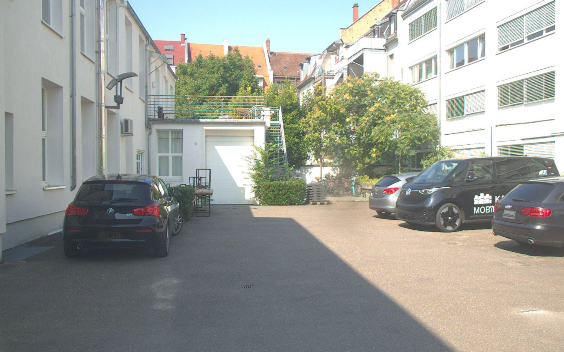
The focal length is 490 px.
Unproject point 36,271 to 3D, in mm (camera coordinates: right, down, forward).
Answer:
(-3749, 1387, 7541)

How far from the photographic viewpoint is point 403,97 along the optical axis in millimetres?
31053

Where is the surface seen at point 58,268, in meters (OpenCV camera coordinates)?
(-3.55, 1.39, 7.81)

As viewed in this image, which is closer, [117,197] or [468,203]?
[117,197]

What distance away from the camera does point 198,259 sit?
886cm

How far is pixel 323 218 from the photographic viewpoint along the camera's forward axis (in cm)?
1666

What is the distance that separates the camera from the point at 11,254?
30.0 feet

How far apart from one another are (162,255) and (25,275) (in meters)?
2.28

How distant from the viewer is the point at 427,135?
28681 millimetres

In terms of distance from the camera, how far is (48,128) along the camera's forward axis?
12264mm

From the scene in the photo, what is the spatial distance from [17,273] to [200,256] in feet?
9.70

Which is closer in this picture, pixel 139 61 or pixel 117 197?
pixel 117 197

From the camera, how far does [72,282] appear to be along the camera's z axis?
24.7ft

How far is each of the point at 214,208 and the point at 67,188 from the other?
8434mm

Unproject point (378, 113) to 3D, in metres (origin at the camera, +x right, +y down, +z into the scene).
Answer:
(6.04, -3.77, 30.60)

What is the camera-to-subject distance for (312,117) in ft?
119

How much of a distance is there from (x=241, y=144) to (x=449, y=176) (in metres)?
13.8

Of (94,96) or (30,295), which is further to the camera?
(94,96)

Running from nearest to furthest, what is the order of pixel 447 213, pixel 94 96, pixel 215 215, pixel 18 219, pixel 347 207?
pixel 18 219 < pixel 447 213 < pixel 94 96 < pixel 215 215 < pixel 347 207

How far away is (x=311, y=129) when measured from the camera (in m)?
30.6

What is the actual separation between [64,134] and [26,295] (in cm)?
705

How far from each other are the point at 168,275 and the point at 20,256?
3394 millimetres

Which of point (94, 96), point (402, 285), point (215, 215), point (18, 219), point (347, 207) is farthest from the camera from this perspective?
point (347, 207)
